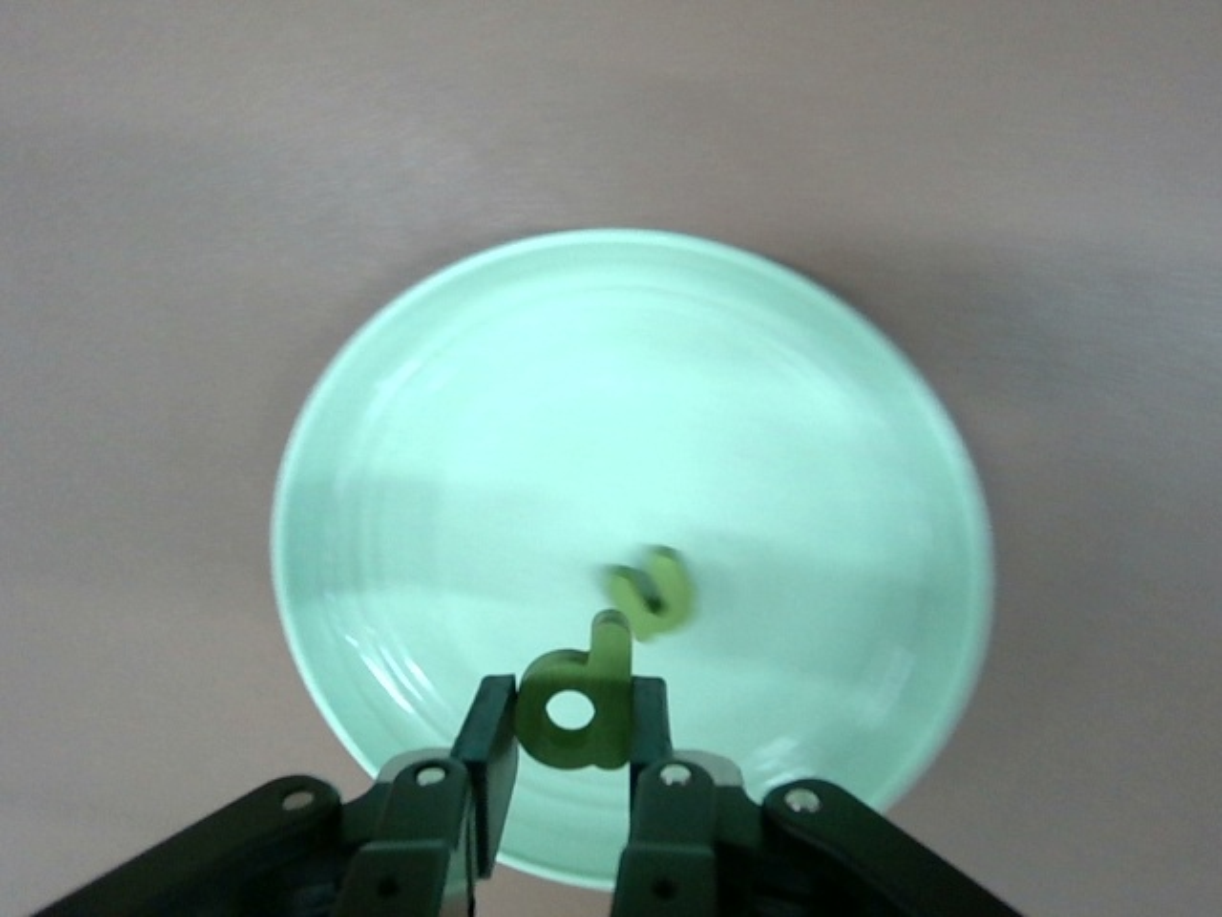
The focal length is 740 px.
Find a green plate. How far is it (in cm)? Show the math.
Position in the image: (579, 400)
Edges: (277, 487), (986, 532)
Size in the image = sqrt((986 - 277)**2 + (532 - 487)**2) = 710 px
True size ~ 19.4 cm
Distance = focal length * true size / size in the image = 740 * 19.4 / 710 = 20.2 cm
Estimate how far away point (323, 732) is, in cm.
26.1
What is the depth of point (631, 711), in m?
0.146
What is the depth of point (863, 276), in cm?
20.3
